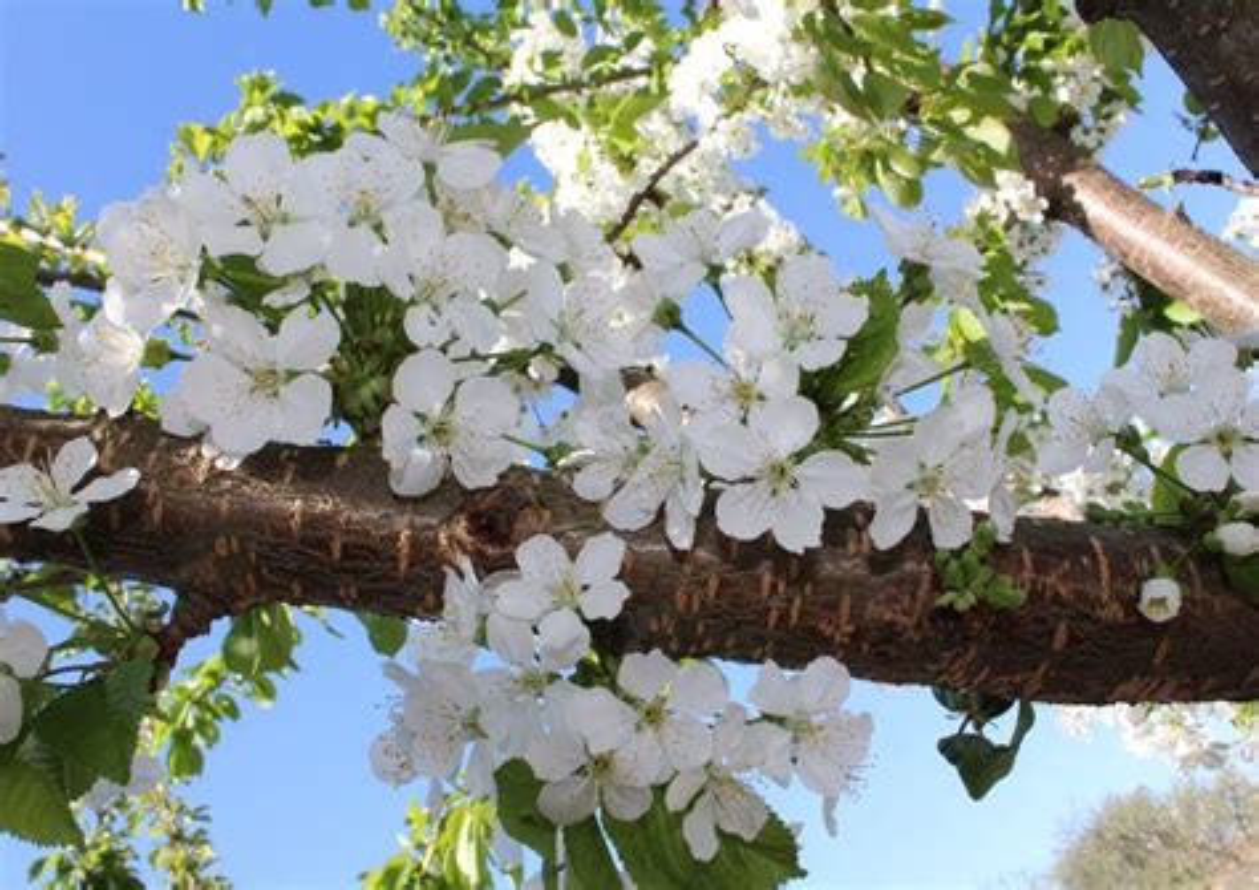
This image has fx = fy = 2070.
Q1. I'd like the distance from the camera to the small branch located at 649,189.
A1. 976 mm from the camera.

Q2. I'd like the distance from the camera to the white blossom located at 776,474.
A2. 399 mm from the camera.

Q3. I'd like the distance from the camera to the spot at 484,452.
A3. 422 mm from the camera.

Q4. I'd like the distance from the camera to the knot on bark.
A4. 421 mm from the camera.

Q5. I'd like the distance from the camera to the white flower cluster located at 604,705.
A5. 390 mm from the camera.

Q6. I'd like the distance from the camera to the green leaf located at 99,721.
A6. 413 mm from the camera.

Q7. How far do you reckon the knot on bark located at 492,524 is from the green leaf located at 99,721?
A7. The distance is about 87 mm.

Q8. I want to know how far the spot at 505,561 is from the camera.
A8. Estimated at 419 mm.

